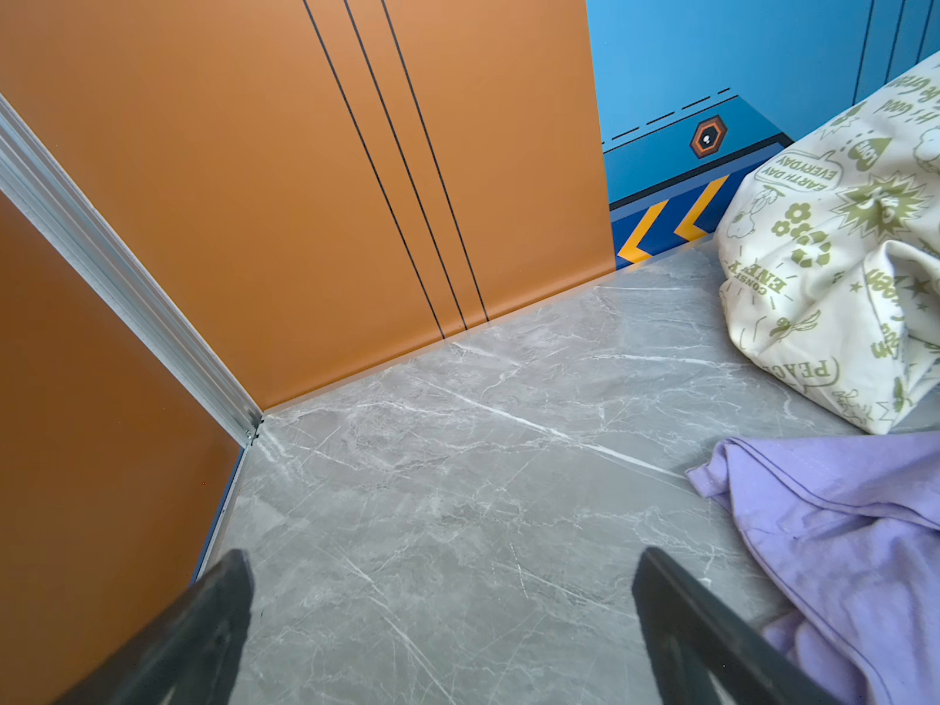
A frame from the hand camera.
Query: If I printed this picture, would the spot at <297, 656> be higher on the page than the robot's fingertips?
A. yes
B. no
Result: B
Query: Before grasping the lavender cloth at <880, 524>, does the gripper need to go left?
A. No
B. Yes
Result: A
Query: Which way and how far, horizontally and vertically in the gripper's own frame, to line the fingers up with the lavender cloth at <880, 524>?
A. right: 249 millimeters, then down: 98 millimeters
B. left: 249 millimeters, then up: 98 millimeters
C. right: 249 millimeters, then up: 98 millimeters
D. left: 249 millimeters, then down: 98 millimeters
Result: A
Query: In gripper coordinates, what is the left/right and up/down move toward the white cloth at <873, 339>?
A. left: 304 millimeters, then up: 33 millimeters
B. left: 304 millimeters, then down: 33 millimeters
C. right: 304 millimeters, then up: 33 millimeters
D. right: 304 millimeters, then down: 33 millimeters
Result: D
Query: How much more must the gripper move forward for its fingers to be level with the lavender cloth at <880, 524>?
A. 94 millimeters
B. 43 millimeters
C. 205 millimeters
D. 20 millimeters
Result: A
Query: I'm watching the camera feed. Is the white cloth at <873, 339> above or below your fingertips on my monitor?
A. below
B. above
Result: B
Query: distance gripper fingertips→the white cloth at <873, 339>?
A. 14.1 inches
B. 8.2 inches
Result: A
